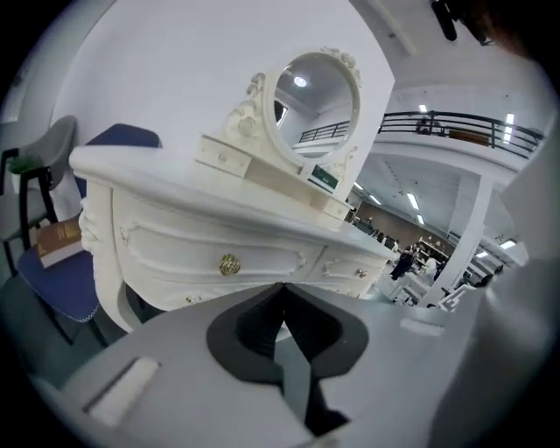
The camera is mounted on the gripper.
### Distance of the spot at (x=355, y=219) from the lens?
6.050 meters, roughly.

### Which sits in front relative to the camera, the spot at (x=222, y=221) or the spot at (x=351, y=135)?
I'd say the spot at (x=222, y=221).

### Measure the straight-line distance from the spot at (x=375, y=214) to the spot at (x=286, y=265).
Looks like 7.143 meters.

